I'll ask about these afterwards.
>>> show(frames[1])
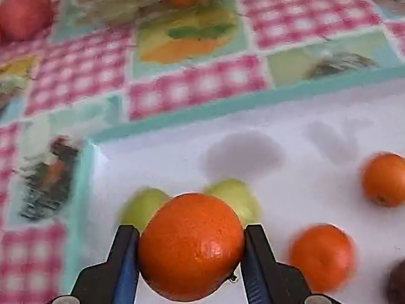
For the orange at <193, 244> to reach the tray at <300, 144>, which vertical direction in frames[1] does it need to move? up
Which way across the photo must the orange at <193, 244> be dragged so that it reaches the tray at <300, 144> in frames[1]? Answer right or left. right
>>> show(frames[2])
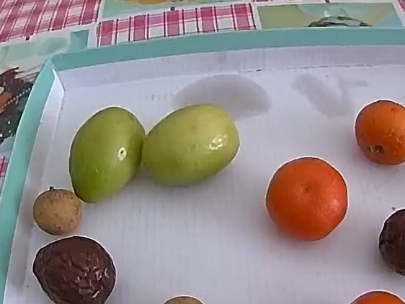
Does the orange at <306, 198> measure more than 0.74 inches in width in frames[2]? Yes.
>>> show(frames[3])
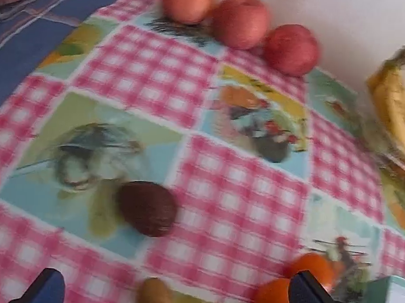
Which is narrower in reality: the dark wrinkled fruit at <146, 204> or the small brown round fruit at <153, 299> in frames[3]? small brown round fruit
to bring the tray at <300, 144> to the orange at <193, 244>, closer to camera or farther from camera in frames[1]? closer
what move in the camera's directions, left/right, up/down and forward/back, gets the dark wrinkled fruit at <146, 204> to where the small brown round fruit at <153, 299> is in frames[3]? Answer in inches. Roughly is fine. 0 right, 2 down and 1 back
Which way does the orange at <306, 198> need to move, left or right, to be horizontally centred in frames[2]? left
